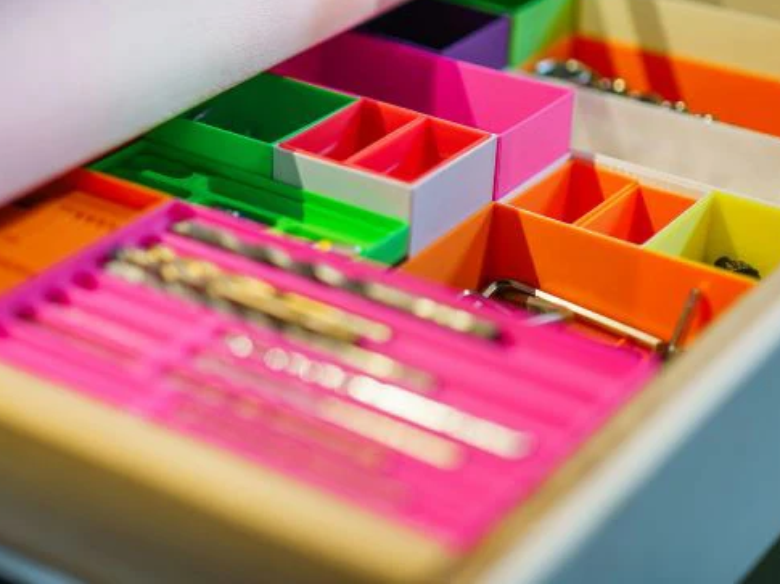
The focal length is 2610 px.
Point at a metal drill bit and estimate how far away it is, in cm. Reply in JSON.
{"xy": [341, 280], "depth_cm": 71.3}
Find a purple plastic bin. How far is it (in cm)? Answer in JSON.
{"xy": [449, 97], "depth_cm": 88.8}
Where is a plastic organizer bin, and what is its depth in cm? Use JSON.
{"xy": [283, 374], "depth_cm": 68.5}
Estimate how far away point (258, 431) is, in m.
0.659
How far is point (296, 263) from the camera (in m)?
0.720
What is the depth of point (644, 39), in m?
0.965
